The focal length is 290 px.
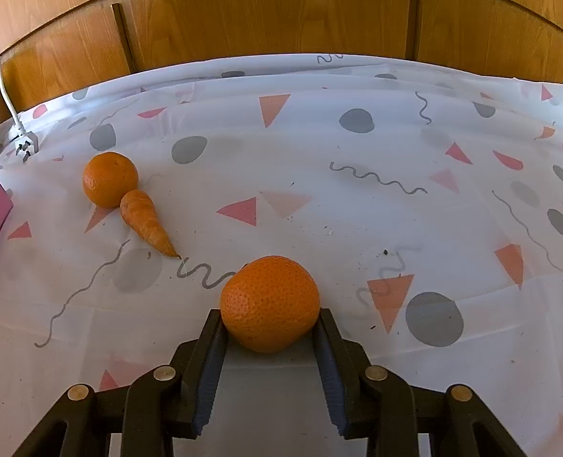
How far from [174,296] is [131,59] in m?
0.366

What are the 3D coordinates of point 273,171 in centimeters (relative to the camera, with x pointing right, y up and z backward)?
(-0.5, 3.8, -19.5)

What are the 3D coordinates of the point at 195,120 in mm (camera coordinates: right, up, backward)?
(-71, 91, -228)

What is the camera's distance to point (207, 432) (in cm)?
8.8

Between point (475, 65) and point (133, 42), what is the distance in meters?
0.484

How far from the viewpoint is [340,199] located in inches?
6.85

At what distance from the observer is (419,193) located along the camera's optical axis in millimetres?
176

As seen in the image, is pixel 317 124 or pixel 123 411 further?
pixel 317 124

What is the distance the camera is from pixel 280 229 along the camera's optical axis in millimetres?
159

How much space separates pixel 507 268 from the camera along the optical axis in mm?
131

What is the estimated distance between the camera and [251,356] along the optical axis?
11.1 cm

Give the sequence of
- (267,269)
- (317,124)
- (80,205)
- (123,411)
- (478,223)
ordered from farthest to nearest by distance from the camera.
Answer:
(317,124), (80,205), (478,223), (267,269), (123,411)

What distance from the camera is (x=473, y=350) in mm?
104

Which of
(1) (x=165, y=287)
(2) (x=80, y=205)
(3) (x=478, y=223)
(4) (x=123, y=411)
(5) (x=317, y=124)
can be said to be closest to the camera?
(4) (x=123, y=411)

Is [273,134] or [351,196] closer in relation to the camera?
[351,196]

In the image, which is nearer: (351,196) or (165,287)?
(165,287)

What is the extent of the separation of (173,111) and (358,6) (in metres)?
0.264

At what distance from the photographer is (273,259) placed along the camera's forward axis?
11.0cm

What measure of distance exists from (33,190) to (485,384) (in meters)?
0.350

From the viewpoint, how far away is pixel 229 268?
14.3 cm

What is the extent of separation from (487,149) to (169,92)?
0.341 meters

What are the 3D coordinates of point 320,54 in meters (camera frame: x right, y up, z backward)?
(0.050, 0.215, -0.316)

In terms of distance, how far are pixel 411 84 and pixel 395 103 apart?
99 mm
